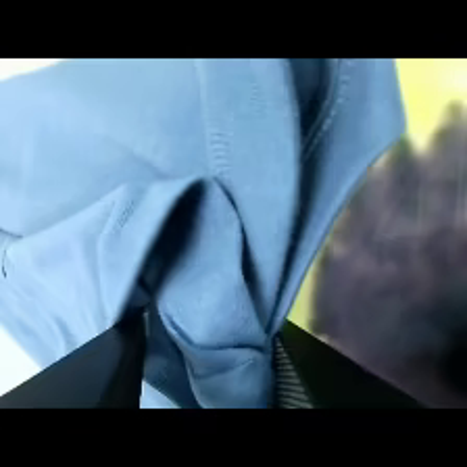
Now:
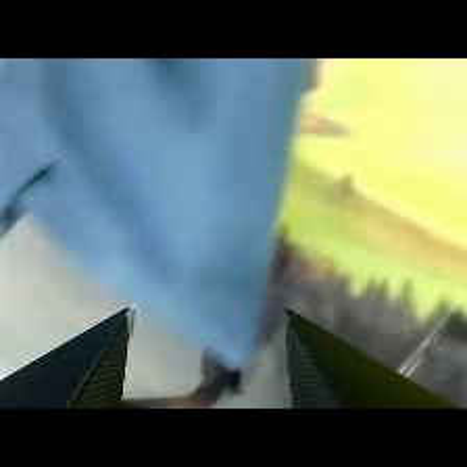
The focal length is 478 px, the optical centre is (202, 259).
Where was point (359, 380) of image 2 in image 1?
on the gripper
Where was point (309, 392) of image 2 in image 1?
on the gripper
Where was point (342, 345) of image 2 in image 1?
on the gripper
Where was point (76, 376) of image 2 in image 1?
on the gripper
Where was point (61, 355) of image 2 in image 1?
on the gripper
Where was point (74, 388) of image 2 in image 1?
on the gripper
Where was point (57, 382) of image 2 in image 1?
on the gripper
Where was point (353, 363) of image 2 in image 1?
on the gripper
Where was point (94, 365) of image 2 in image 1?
on the gripper
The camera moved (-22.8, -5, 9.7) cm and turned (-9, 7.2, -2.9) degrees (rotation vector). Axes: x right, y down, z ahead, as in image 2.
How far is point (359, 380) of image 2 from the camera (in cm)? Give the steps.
Match in image 1: it moves with the camera, so can't triangulate
Depth by eye ≈ 13.5 cm
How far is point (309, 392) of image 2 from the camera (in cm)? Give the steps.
Match in image 1: it moves with the camera, so can't triangulate
Depth by eye ≈ 16.6 cm
